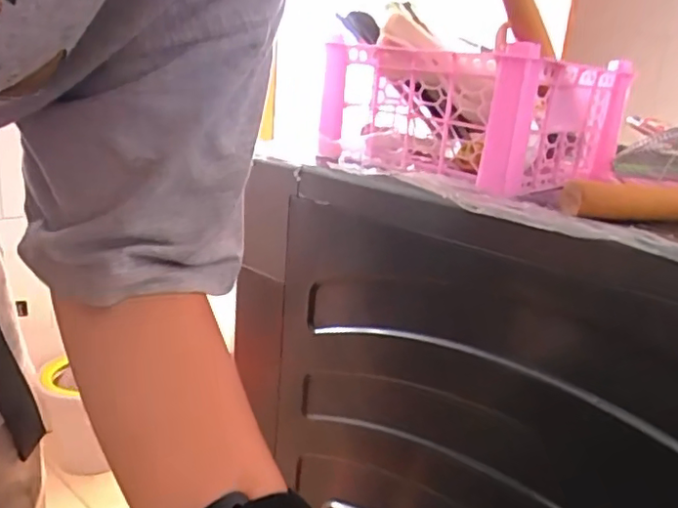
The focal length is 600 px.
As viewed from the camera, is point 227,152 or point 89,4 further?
point 227,152

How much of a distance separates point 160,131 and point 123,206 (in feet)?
0.127

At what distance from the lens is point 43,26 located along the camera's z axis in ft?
0.705

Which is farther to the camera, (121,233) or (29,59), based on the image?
(121,233)

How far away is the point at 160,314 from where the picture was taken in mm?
305

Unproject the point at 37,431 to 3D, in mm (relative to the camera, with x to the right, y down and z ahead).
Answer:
(-236, 139, 468)

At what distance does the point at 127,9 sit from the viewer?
0.238 m

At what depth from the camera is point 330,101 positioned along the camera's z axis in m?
0.555

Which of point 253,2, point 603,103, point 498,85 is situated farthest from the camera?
point 603,103

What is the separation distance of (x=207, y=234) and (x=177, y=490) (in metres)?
0.123

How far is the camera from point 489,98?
444 mm

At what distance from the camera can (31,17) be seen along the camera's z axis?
21.1cm

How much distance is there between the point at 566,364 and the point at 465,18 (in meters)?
0.429

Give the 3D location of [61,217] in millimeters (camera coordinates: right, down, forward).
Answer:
(-140, -18, 301)

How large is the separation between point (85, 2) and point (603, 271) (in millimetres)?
348

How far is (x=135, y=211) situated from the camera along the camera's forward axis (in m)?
0.274

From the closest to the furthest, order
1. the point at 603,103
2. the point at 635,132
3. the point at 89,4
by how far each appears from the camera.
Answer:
the point at 89,4, the point at 603,103, the point at 635,132

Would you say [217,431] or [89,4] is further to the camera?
[217,431]

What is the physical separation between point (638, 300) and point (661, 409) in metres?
0.070

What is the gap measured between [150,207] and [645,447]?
33.3 cm

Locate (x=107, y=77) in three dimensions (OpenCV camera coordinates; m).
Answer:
(-0.101, -0.077, 0.261)

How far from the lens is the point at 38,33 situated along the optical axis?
0.707ft

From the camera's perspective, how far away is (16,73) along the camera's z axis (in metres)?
0.222
